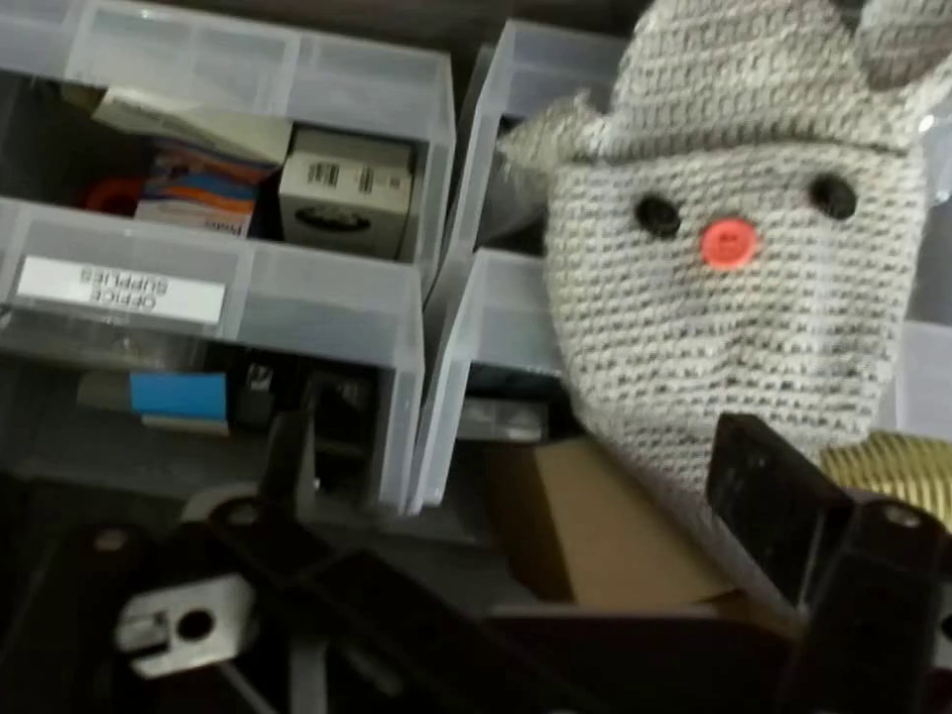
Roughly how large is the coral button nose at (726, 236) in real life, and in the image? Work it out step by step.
True size ≈ 2.0 cm
Endpoints: (724, 218), (732, 269)
Size in pixels = √((732 − 724)² + (269 − 218)²) = 52 px
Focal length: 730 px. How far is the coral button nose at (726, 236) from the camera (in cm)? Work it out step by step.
Distance = focal length × true size / size in pixels = 730 × 2.0 / 52 = 28.1 cm
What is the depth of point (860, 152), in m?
0.267
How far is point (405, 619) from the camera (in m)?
0.084
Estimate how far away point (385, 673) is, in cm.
8.1
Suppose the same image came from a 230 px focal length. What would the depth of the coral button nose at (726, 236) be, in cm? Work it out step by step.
Distance = focal length × true size / size in pixels = 230 × 2.0 / 52 = 8.8 cm
